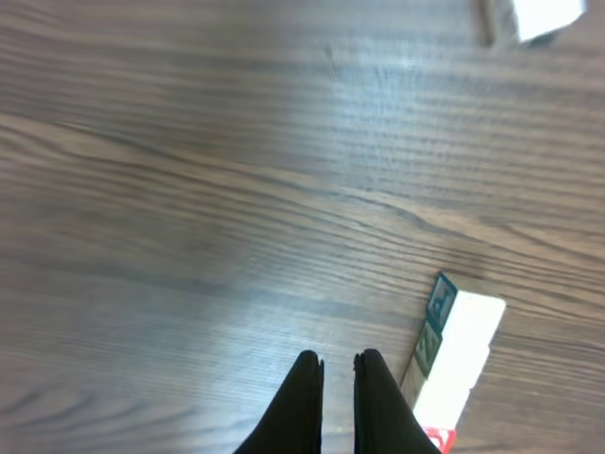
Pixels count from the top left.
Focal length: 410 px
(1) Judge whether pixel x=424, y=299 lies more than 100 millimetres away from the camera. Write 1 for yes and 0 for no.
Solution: 1
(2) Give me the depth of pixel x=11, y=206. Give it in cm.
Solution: Around 22.6 centimetres.
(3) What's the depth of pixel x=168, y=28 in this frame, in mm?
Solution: It's about 204 millimetres away.
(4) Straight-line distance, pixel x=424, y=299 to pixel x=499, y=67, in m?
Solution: Estimated: 0.142 metres.
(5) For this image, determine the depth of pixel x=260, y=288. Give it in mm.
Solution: 247 millimetres.
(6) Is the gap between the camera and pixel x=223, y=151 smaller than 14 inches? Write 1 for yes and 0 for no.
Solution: 1
